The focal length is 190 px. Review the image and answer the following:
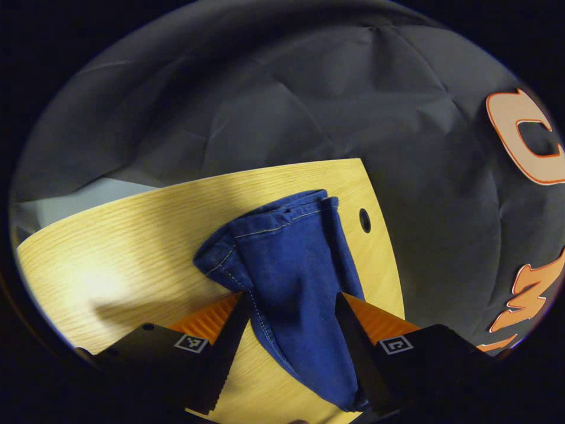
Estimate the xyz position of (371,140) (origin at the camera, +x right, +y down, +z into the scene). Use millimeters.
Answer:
(246, -230, 450)

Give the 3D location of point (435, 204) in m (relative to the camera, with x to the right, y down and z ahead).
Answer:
(0.403, -0.025, 0.379)

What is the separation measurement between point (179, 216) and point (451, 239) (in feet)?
1.932

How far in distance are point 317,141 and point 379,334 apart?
57.4 centimetres

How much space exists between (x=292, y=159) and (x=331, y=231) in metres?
0.455

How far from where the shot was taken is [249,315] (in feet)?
0.409

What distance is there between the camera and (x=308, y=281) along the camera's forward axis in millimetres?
181

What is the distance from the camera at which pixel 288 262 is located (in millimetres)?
175

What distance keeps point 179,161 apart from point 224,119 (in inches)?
12.83

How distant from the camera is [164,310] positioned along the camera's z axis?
0.095m

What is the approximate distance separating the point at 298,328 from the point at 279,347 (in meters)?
0.028

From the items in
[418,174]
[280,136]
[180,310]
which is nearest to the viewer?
[180,310]

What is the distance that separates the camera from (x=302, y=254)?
193 millimetres

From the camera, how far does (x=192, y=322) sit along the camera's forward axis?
0.251 feet

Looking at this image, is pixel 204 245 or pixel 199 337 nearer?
pixel 199 337

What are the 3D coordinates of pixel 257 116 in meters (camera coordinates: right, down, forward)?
(-0.082, -0.337, 0.517)

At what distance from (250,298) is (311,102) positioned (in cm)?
54.2

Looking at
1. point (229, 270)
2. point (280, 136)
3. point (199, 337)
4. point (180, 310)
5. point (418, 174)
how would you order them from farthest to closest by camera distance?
point (280, 136) → point (418, 174) → point (229, 270) → point (180, 310) → point (199, 337)

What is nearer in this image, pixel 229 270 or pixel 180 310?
pixel 180 310

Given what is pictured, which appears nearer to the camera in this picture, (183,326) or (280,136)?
(183,326)

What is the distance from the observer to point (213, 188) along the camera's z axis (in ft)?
0.516

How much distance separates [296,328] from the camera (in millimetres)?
144

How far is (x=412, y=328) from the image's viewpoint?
5.9cm
